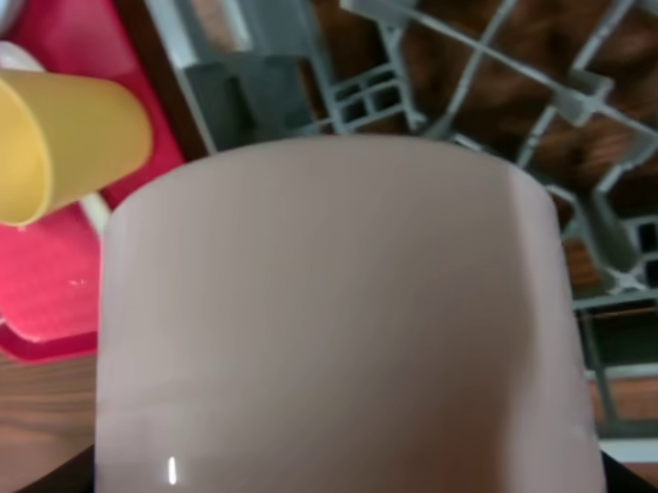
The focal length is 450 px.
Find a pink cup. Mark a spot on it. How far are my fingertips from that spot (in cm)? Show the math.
Where the fingertips would meet: pixel (343, 416), depth ≈ 9.5 cm
Pink cup: pixel (342, 321), depth ≈ 5.3 cm
Ahead = object depth − fingertip depth = 5.3 − 9.5 = -4.2 cm
Right of the fingertips ≈ 0.0 cm
Down from the fingertips ≈ -2.7 cm
Straight-line distance = √(ahead² + right² + down²) = √((-4.2)² + 0.0² + (-2.7)²) = 5.0 cm
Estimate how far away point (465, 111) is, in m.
0.213
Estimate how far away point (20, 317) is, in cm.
40.6
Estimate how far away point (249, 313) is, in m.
0.054
